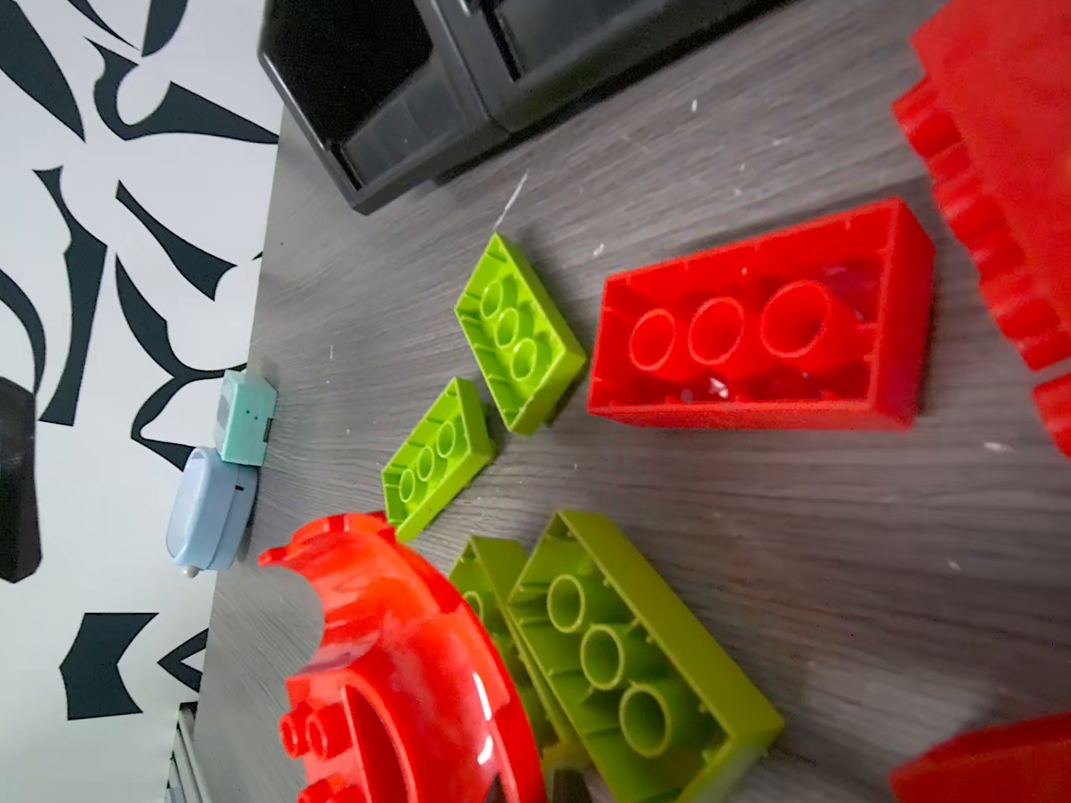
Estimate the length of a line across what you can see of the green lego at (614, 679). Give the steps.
Physical size ~ 3.6 cm
Endpoints: (570, 718), (691, 613)
Apparent size = sqrt((691 - 570)**2 + (718 - 613)**2) = 160 px
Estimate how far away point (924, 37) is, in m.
0.08
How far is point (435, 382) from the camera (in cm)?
24.5
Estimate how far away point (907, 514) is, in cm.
10.0
